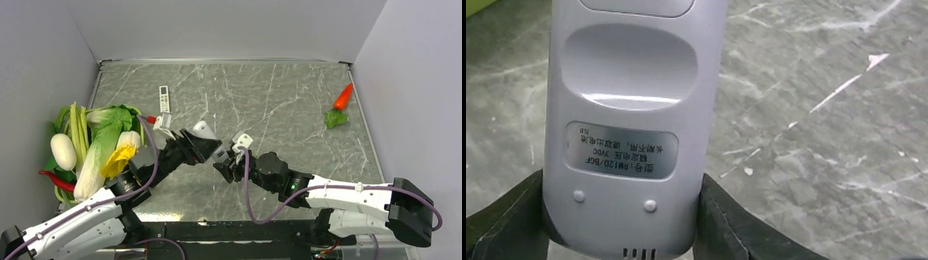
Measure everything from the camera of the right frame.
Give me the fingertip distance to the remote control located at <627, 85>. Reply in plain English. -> The remote control located at <627, 85> is located 50 mm from the end effector's fingertips.
